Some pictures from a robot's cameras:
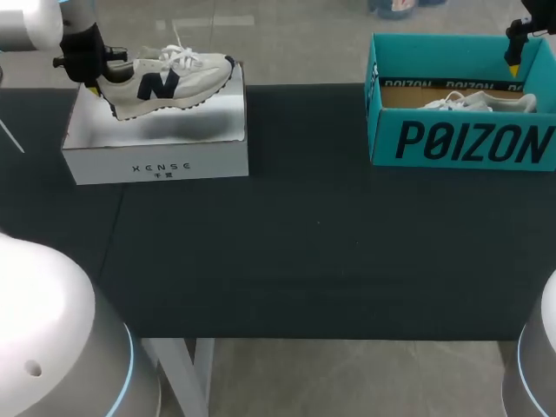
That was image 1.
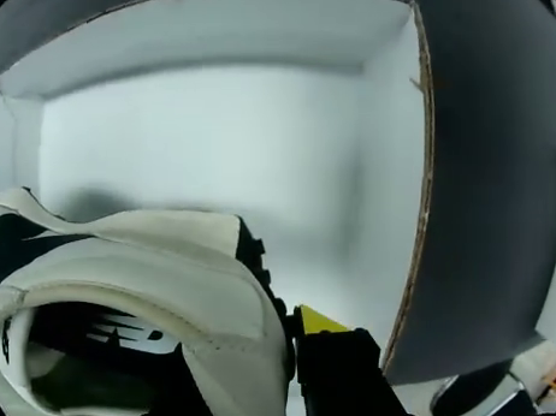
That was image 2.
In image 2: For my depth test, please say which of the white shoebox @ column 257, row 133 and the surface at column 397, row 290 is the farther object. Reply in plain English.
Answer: The white shoebox @ column 257, row 133 is further.
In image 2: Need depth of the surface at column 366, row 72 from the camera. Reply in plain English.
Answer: Roughly 18.2 centimetres from the viewpoint.
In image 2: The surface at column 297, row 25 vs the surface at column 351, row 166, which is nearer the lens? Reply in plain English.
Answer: The surface at column 297, row 25 is in front.
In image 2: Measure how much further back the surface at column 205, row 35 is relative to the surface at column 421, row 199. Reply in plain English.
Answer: The surface at column 205, row 35 sits 3.2 centimetres further back.
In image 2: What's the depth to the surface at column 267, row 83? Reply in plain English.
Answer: Maybe 19.5 centimetres.
